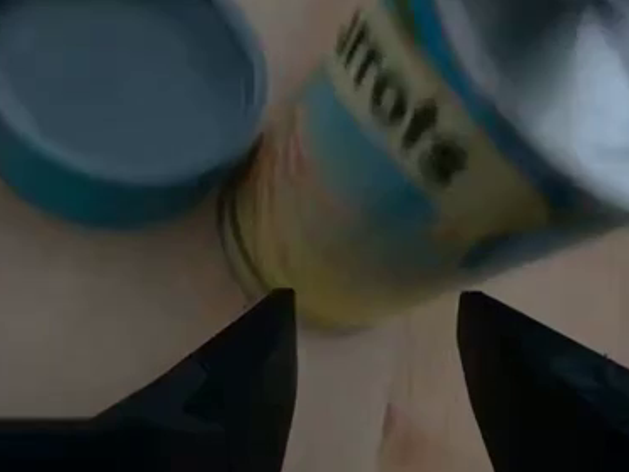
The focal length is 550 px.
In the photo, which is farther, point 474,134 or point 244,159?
point 244,159

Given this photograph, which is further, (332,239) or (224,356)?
(332,239)

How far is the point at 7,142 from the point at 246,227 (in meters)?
0.057

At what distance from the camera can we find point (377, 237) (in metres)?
0.108

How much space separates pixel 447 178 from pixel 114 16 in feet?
0.315

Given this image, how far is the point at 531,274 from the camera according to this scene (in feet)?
0.684

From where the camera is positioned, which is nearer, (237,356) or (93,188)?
(237,356)

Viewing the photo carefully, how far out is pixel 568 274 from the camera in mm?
218

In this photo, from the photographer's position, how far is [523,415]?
0.258ft

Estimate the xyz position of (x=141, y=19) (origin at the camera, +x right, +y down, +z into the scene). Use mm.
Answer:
(-44, -55, 139)

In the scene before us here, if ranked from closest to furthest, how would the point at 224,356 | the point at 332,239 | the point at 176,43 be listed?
the point at 224,356, the point at 332,239, the point at 176,43

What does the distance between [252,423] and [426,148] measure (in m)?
0.050

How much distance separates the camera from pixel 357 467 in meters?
0.153

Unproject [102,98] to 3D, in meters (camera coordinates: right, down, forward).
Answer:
(-0.049, -0.032, 0.127)

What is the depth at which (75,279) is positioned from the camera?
0.448 feet

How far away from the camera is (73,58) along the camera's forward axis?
127mm

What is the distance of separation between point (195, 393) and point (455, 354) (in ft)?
0.431

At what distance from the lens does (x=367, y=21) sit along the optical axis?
0.093m

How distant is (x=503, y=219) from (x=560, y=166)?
0.045 ft

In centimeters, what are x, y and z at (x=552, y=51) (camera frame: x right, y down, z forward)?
(4.0, -3.1, 9.0)

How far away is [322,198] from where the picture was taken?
0.373 ft

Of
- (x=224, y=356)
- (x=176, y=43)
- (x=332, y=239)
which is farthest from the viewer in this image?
(x=176, y=43)
